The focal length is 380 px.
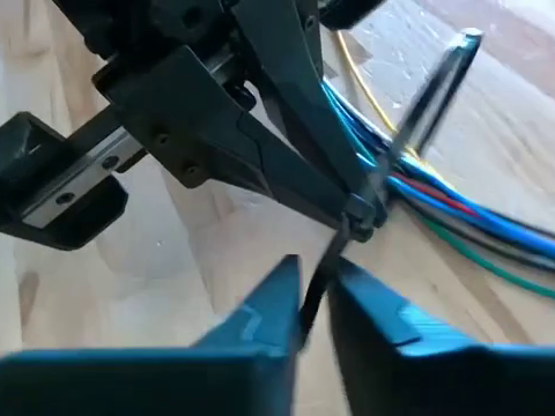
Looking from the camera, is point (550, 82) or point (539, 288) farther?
point (550, 82)

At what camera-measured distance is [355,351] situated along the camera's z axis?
0.251ft

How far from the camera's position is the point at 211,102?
111 mm

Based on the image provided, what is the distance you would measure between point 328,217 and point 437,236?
62 mm

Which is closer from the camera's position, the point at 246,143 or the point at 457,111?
the point at 246,143

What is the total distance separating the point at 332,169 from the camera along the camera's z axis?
0.370ft

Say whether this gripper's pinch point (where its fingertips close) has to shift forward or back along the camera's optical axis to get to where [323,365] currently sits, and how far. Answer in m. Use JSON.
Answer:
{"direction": "forward", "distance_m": 0.027}

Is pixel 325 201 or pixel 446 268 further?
pixel 446 268

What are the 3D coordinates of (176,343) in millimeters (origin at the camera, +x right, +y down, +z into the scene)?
(-41, 55, 152)

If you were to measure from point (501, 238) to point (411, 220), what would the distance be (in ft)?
0.111

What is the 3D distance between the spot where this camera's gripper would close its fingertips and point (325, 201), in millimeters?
21

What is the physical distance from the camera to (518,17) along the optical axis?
195 millimetres

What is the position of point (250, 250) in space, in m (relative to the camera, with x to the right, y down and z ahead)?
(-0.012, 0.019, 0.166)

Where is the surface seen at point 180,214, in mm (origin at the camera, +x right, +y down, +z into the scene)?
(-47, 3, 184)

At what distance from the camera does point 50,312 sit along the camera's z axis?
174 millimetres

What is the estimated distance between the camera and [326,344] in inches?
5.47

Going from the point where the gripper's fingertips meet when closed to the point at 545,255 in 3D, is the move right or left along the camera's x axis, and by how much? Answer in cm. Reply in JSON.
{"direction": "right", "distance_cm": 8.6}

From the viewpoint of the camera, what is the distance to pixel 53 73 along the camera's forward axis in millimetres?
274

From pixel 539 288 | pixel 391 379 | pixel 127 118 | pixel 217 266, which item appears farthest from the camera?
pixel 217 266

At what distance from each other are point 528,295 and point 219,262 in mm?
121

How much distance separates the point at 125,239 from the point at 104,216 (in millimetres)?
30

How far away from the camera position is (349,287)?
81mm

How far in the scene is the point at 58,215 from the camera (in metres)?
0.141

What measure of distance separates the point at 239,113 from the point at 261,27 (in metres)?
0.026

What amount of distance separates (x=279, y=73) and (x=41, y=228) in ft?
0.325

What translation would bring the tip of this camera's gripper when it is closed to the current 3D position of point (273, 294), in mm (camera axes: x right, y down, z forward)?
(-13, -1, -32)

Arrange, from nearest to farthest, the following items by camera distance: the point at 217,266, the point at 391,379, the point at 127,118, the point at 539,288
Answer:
the point at 391,379 < the point at 127,118 < the point at 539,288 < the point at 217,266
